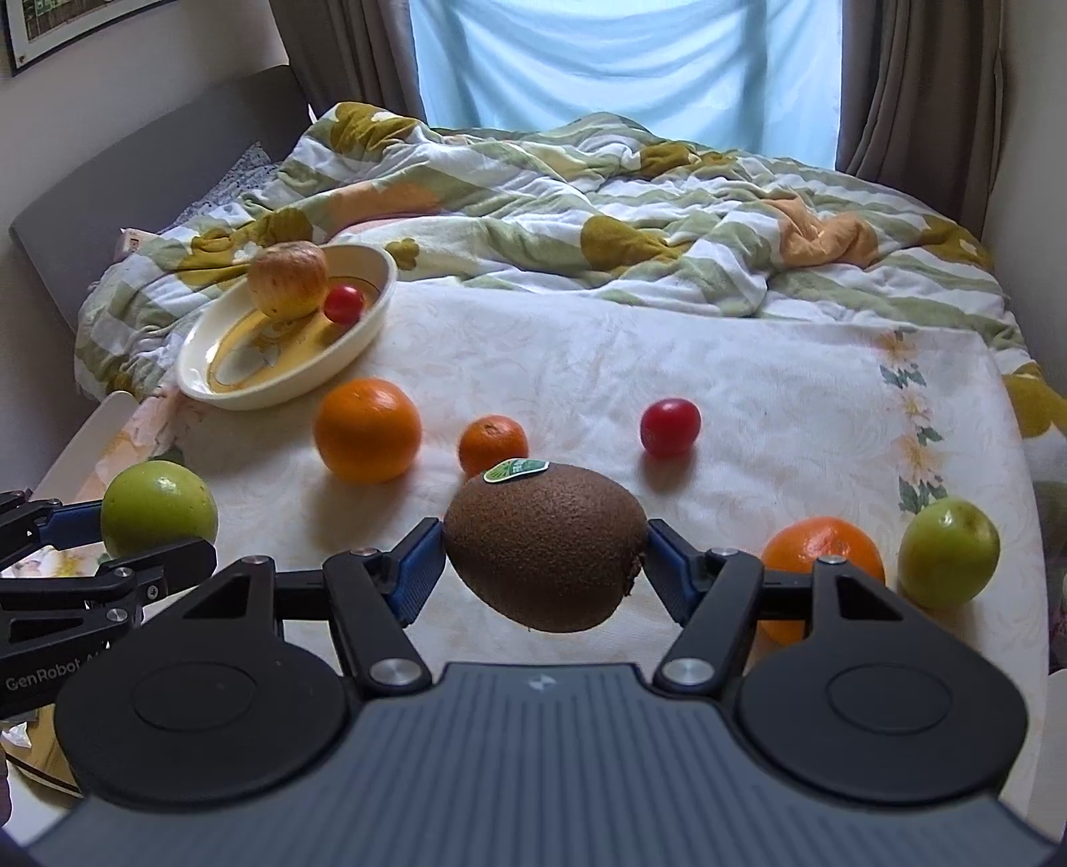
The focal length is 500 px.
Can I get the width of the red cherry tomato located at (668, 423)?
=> 1.2in
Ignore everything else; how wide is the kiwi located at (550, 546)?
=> 2.0in
